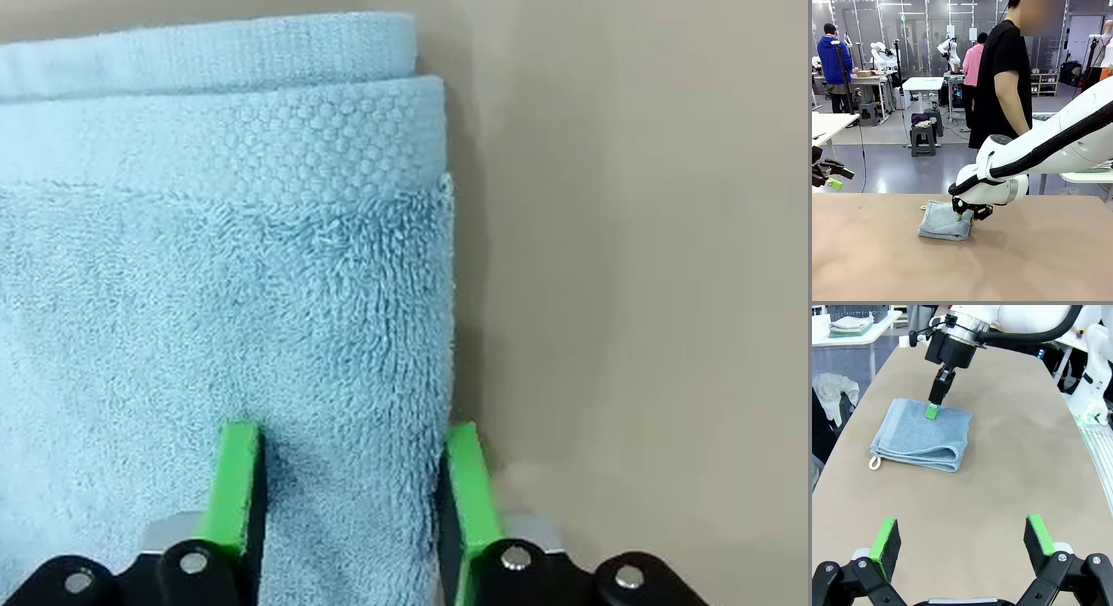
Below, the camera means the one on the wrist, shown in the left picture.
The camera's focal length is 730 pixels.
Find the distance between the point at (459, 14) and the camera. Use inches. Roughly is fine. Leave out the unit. 5
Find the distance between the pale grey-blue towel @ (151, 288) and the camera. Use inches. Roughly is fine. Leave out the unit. 6
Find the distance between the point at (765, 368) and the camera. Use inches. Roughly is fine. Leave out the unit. 6
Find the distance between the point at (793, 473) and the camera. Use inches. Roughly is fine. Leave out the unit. 6
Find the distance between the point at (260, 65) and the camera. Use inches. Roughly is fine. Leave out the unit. 5
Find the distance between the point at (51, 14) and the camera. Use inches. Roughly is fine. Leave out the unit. 6
